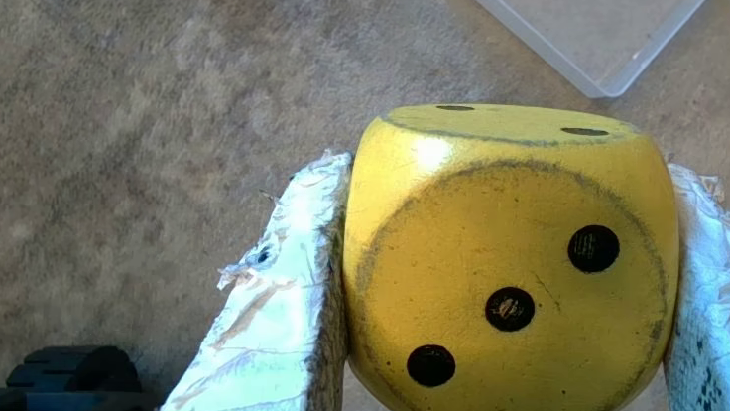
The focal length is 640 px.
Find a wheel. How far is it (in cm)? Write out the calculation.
Location: (86, 366)
Edge pixels: (14, 369), (135, 369)
Span in the image = 135 − 14 = 121 px
Real span ≈ 9.9 cm
Depth = focal length × real span / span in the image = 640 × 9.9 / 121 = 52.4 cm
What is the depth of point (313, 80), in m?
0.60
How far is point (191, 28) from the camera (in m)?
0.60
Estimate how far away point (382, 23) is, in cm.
59.6
